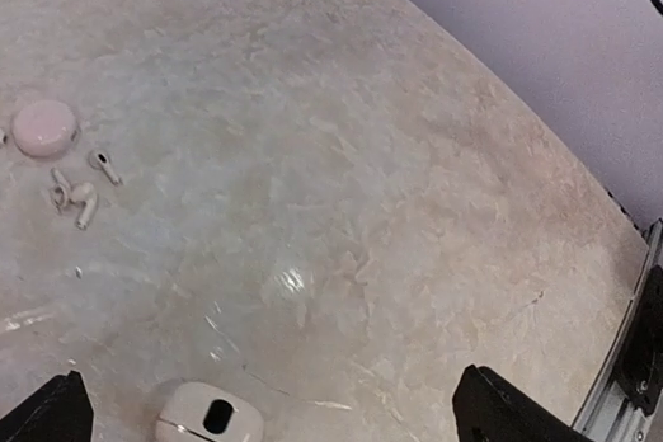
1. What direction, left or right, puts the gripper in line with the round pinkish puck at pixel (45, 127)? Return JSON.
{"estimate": "left"}
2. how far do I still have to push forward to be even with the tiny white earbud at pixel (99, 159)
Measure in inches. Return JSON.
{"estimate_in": 8.6}
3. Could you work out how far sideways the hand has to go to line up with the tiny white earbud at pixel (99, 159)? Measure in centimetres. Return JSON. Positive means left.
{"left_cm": 11.8}
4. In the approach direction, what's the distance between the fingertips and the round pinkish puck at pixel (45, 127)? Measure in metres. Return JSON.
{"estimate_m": 0.214}
